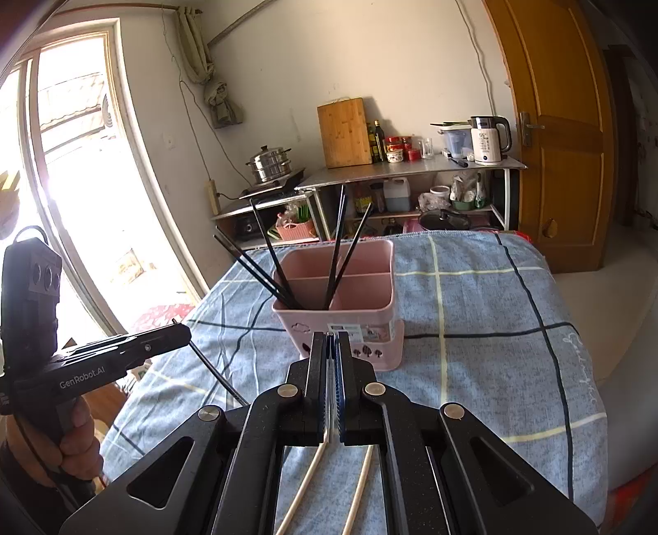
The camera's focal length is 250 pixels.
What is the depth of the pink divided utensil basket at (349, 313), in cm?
29.3
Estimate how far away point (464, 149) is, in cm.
109.2
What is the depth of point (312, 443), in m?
0.066
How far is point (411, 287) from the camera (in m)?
0.431
